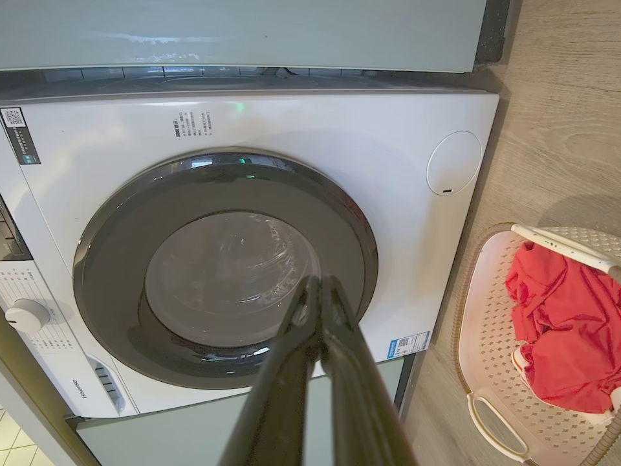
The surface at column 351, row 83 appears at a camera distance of 18.8 inches.
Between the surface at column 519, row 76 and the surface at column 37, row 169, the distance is 28.7 inches.
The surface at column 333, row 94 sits 17.7 inches from the camera.
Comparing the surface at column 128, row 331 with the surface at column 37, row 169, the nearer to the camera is the surface at column 37, row 169.
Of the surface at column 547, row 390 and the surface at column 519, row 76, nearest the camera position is the surface at column 547, row 390.
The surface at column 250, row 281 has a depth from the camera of 23.5 inches.
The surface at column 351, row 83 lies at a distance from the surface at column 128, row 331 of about 20.7 inches.
